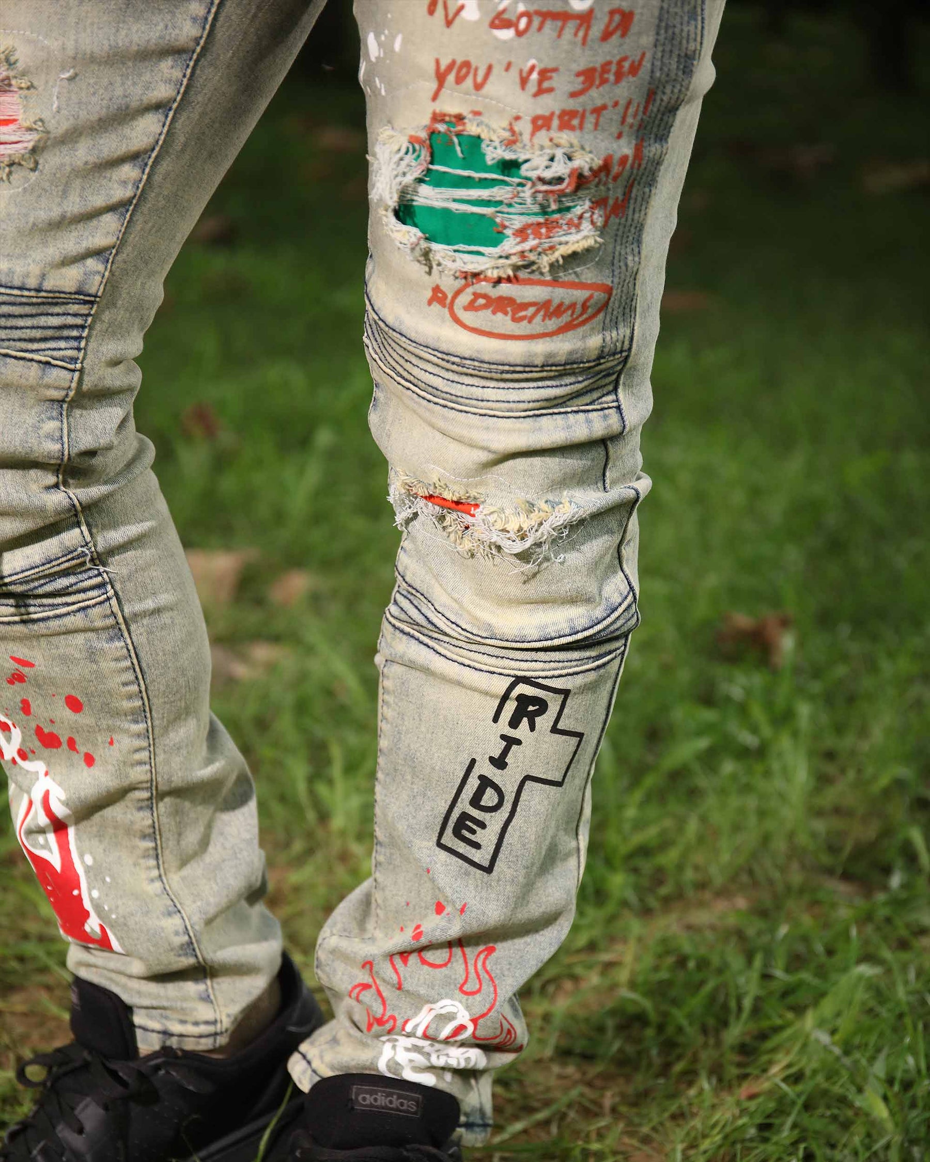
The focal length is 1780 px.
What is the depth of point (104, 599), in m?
1.155
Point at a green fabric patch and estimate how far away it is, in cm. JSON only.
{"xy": [463, 179], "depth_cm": 102.7}
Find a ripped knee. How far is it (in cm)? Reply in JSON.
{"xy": [485, 518], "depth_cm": 109.6}
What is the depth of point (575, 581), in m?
1.112
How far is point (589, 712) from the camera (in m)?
1.153
